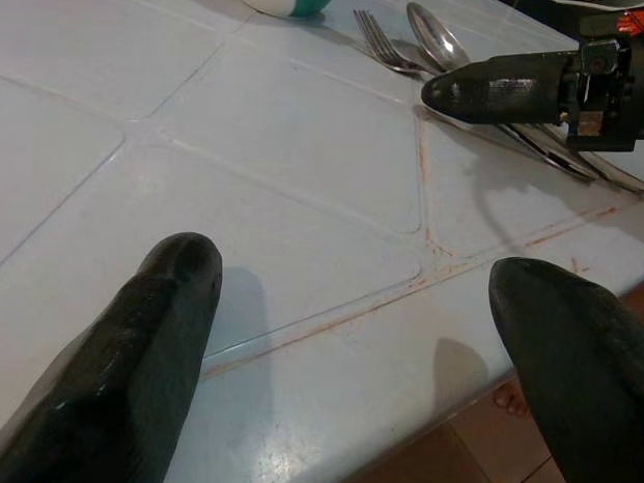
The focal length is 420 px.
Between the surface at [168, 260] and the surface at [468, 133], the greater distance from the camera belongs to the surface at [468, 133].
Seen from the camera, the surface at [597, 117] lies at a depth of 18.9 cm.
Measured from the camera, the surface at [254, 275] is 11.6 cm away.
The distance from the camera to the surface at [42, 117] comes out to 13.7 cm.
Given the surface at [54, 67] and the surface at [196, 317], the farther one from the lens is the surface at [54, 67].
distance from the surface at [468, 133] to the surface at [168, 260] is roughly 17.6 cm
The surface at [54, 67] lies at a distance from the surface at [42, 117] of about 3.5 cm.
